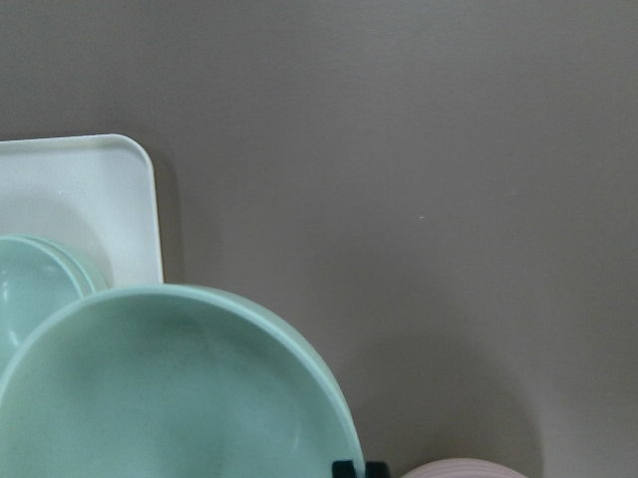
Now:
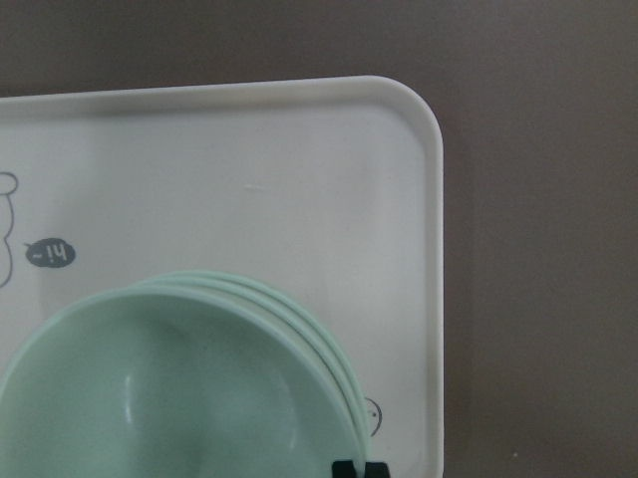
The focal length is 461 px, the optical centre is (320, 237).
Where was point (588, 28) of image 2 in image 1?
[228, 107]
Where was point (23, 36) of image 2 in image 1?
out of view
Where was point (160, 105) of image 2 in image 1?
[15, 149]
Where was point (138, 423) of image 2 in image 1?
out of view
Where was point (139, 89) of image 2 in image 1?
[3, 140]
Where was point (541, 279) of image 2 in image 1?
[218, 239]
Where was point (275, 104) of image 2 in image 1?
[74, 147]
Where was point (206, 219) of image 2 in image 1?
[42, 210]
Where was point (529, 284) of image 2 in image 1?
[212, 241]
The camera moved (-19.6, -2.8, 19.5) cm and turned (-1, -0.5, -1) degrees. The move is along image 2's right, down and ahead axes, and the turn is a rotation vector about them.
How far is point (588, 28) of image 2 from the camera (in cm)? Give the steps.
In image 1: (228, 107)
Lens distortion: small
With the camera's turn undone = (228, 107) rotated by (1, 0.5, 1) degrees = (234, 97)
Shift in x = 234 - 588 = -354 px
Pixels from centre = 234 - 320 = -86 px
Depth = (focal length * move right - pixels from centre * move ahead) / shift = (461 * (-19.6) - (-86) * 19.5) / (-354) = (-9035.6 - (-1677)) / (-354) = -7358.6 / (-354) = 20.8 cm
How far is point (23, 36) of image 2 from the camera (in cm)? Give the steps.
In image 1: out of view, so can't triangulate
Depth ≈ 23.3 cm
